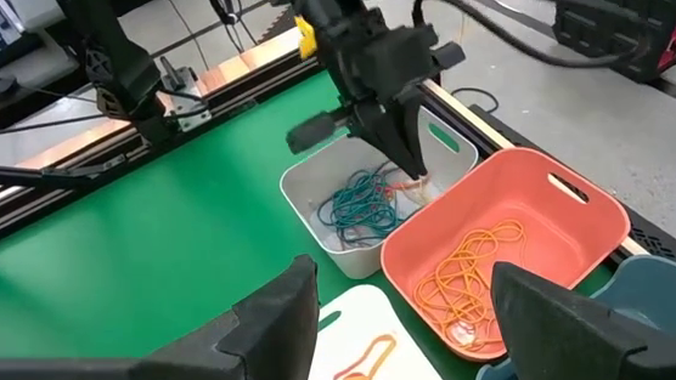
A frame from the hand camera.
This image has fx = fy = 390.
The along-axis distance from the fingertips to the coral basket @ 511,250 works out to 0.293 meters.
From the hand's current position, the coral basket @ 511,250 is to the right.
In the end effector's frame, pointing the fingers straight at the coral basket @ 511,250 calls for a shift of 0.143 meters right and 0.140 meters down.
